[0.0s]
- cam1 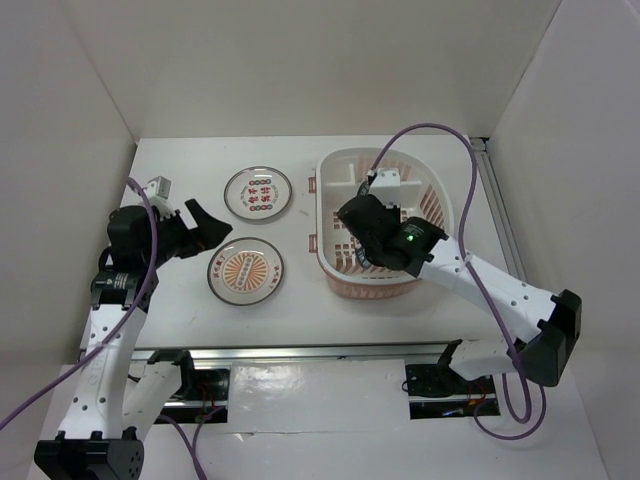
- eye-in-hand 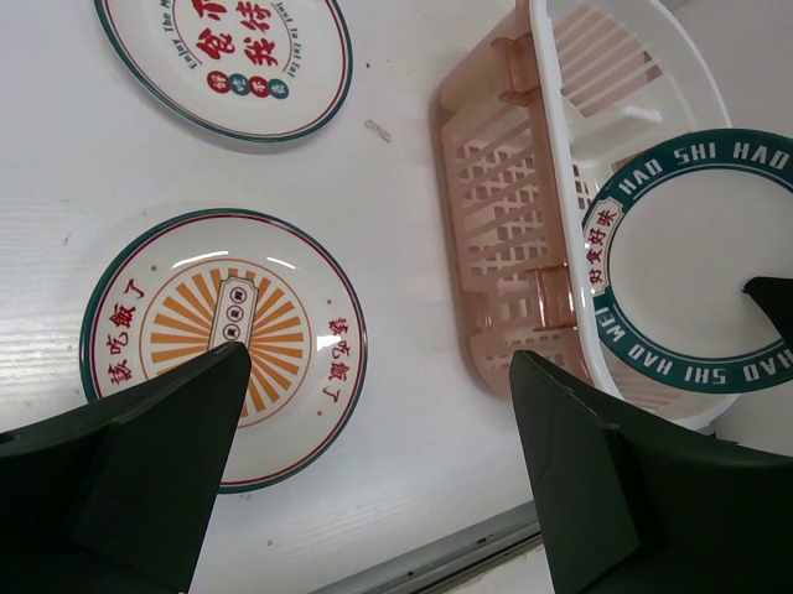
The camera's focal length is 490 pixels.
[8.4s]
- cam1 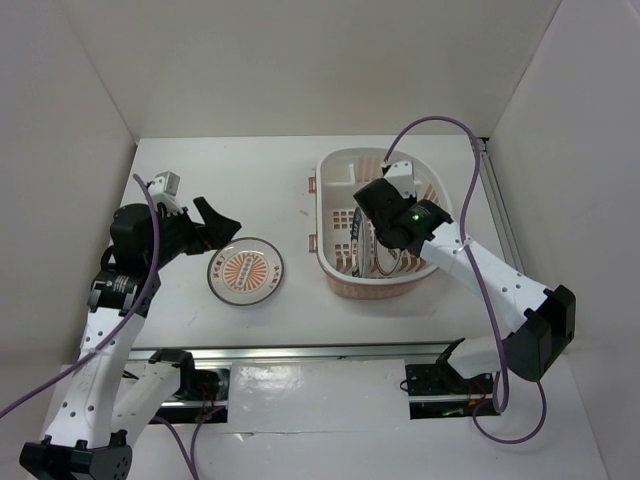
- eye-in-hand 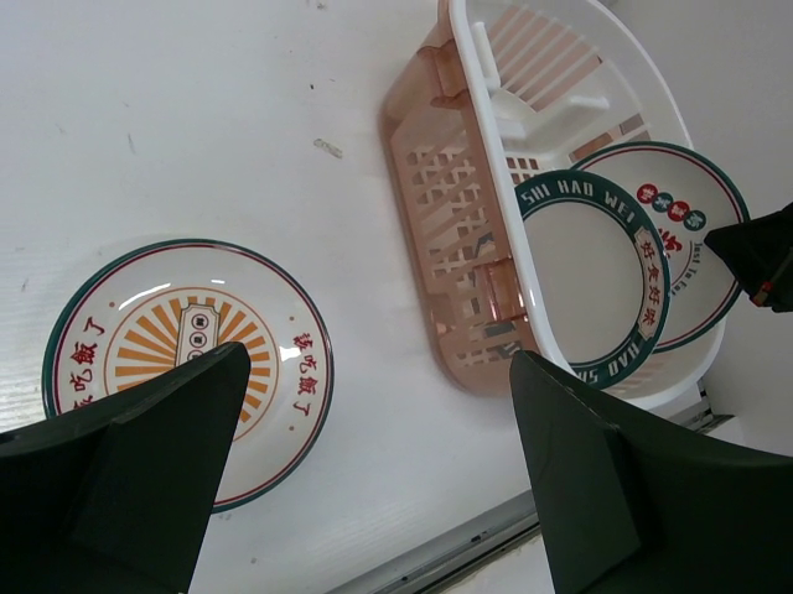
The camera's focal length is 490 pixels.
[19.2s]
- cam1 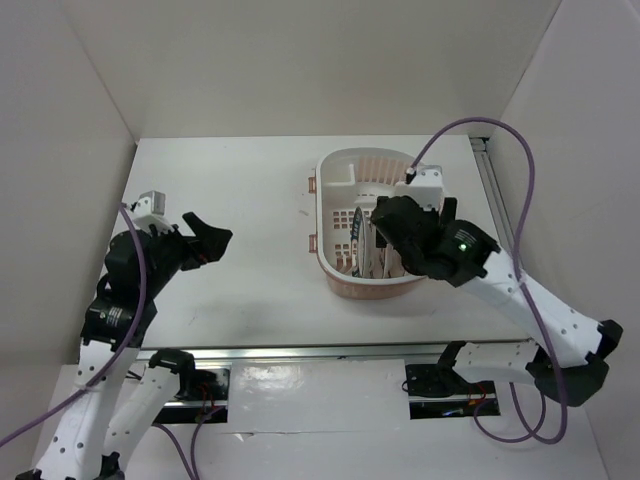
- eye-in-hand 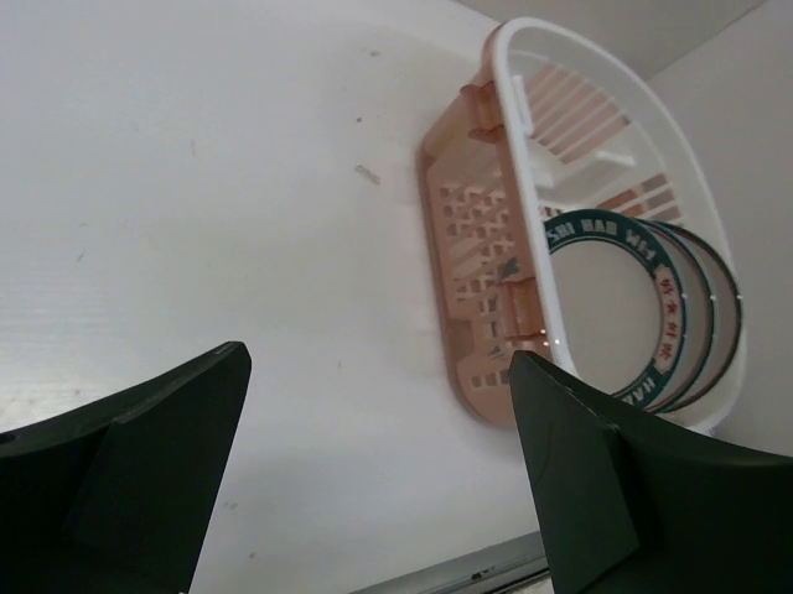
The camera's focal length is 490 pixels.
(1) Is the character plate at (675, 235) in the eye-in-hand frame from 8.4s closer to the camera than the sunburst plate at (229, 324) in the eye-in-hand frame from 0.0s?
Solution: No.
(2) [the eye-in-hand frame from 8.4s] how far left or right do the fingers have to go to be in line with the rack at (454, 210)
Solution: Right by 5.3 centimeters.
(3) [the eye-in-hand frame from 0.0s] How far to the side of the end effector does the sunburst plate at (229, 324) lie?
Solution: Left by 11.7 centimeters.
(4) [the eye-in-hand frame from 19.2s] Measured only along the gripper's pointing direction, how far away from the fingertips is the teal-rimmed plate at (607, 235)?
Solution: 23.7 centimeters.
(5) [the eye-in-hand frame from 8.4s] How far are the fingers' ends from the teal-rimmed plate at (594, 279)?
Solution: 31.9 centimeters.
